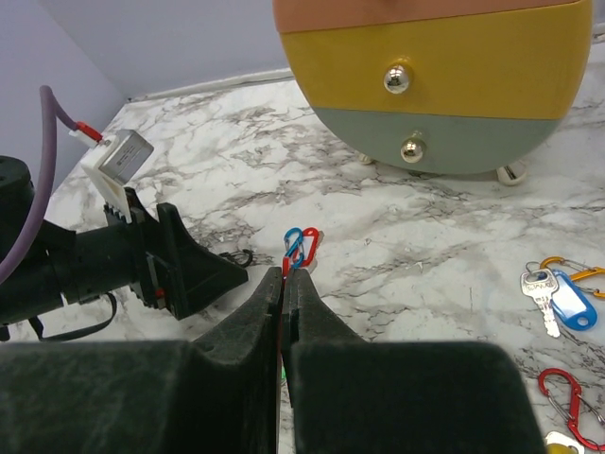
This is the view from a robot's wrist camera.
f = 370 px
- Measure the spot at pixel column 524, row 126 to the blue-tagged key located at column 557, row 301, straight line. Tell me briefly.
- Straight line: 5.2 in.
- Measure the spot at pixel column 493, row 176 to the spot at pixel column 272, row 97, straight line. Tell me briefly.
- Straight line: 14.6 in.
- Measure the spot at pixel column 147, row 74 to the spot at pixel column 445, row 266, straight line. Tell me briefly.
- Straight line: 29.1 in.
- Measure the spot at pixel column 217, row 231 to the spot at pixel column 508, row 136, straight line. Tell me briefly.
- Straight line: 13.0 in.
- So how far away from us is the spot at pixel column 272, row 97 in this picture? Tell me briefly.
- Around 23.5 in.
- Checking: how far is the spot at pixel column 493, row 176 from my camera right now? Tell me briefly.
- I'd say 14.1 in.
